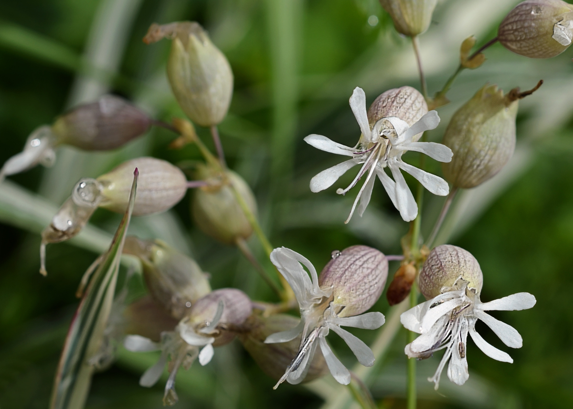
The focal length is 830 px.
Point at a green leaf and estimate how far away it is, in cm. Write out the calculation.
Location: (90, 323)
Edges: (62, 407), (136, 168)
Size in the image = √((136 - 62)² + (407 - 168)²) = 250 px
Actual size ≈ 3.4 cm
Depth = focal length · actual size / size in the image = 830 · 3.4 / 250 = 11.3 cm
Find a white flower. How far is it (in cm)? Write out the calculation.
Location: (383, 156)
Edges: (304, 139), (449, 161)
Size in the image = √((449 - 304)² + (161 - 139)²) = 147 px
Actual size ≈ 1.7 cm
Depth = focal length · actual size / size in the image = 830 · 1.7 / 147 = 9.6 cm
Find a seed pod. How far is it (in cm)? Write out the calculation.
Location: (196, 71)
Edges: (173, 23), (218, 122)
Size in the image = √((218 - 173)² + (122 - 23)²) = 109 px
Actual size ≈ 1.6 cm
Depth = focal length · actual size / size in the image = 830 · 1.6 / 109 = 12.2 cm
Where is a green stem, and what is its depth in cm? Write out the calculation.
Location: (411, 360)
Edges: (410, 408), (415, 282)
Size in the image = √((415 - 410)² + (408 - 282)²) = 126 px
Actual size ≈ 1.7 cm
Depth = focal length · actual size / size in the image = 830 · 1.7 / 126 = 11.2 cm
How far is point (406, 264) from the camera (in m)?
0.106
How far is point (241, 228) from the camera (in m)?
0.130
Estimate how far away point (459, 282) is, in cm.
9.8
